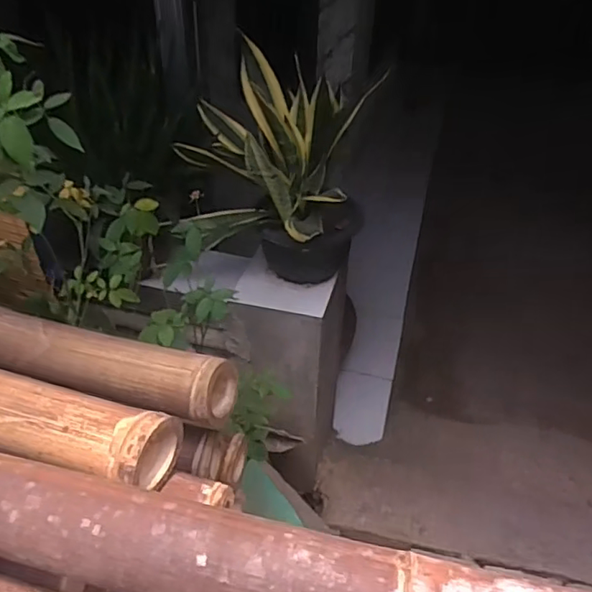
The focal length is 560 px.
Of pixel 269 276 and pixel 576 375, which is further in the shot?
pixel 576 375

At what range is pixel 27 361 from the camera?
2.304ft

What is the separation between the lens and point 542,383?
2241 millimetres

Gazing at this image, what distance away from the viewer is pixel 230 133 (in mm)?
1237

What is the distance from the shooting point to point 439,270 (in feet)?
8.864

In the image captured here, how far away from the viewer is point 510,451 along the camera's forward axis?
1.973m

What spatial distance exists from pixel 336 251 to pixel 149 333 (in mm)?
641

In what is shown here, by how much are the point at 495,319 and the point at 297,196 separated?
1602 mm

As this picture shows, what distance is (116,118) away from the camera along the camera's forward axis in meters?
1.189

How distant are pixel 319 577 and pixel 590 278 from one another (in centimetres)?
265.7

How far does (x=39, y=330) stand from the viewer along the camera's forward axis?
720 millimetres

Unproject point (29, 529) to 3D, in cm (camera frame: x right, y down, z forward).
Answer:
(-20.7, 18.1, 43.4)

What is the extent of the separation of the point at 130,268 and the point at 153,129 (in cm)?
36.1

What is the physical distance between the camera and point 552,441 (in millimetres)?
2027

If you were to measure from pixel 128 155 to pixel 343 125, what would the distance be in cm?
47.8

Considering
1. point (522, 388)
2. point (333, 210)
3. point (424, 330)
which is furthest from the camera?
point (424, 330)

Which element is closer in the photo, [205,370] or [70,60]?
[205,370]

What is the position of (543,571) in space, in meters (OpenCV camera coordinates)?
(0.690, 0.768, 1.557)

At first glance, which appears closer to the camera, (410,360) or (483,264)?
(410,360)

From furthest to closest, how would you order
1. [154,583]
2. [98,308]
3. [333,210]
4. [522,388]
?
[522,388], [333,210], [98,308], [154,583]

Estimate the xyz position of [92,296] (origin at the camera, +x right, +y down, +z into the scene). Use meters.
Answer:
(-0.378, 0.001, 1.036)

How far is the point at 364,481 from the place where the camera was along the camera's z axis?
173.6 centimetres

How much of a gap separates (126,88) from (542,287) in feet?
7.191
